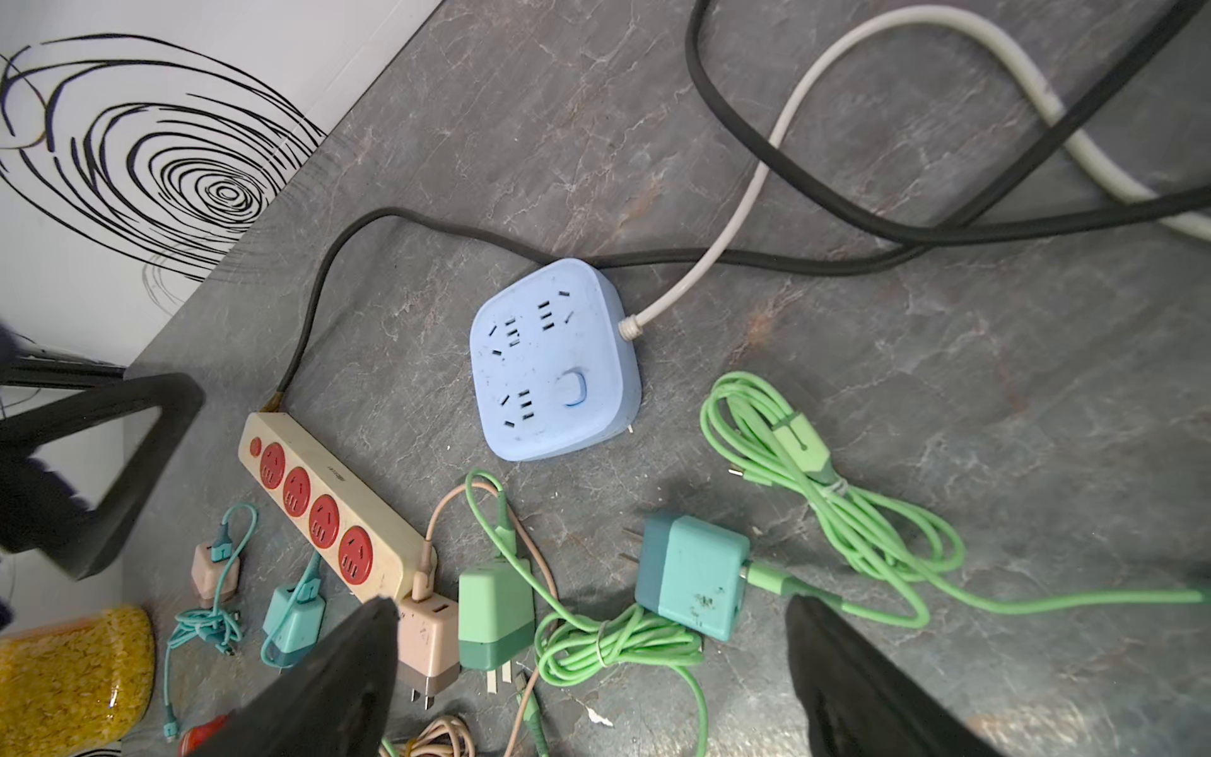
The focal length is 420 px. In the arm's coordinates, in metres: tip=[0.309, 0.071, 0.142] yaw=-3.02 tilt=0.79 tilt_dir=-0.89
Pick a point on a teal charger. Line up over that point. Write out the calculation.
Teal charger: at (696, 584)
Spot straight below the gripper: (709, 540)
Offset right in the image ≈ -0.006 m
Offset up in the image ≈ -0.018 m
Image right, in the arm's axes = (cos(yaw), sin(yaw)) = (cos(-3.02), sin(-3.02)) = (-0.993, -0.121)
Image up, in the arm's axes = (-sin(yaw), cos(yaw)) = (0.121, -0.993)
Move = offset right × image right + offset up × image up = -0.006 × (-0.993, -0.121) + (-0.018) × (0.121, -0.993) = (0.004, 0.019) m
Target = tip + move = (0.309, 0.071) + (0.004, 0.019) = (0.313, 0.090) m
Distance to move = √(0.004² + 0.019²) = 0.019 m
Lined up before moving (within 0.02 m)? 0.019 < 0.02, so yes
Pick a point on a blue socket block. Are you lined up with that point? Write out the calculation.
Blue socket block: at (557, 361)
Spot straight below the gripper: (709, 540)
Offset right in the image ≈ -0.078 m
Offset up in the image ≈ 0.083 m
Image right, in the arm's axes = (cos(yaw), sin(yaw)) = (cos(-3.02), sin(-3.02)) = (-0.993, -0.121)
Image up, in the arm's axes = (-sin(yaw), cos(yaw)) = (0.121, -0.993)
Move = offset right × image right + offset up × image up = -0.078 × (-0.993, -0.121) + 0.083 × (0.121, -0.993) = (0.087, -0.073) m
Target = tip + move = (0.309, 0.071) + (0.087, -0.073) = (0.396, -0.002) m
Distance to move = √(0.087² + (-0.073)²) = 0.114 m
Lined up (within 0.02 m)? 0.114 ≥ 0.02, so no
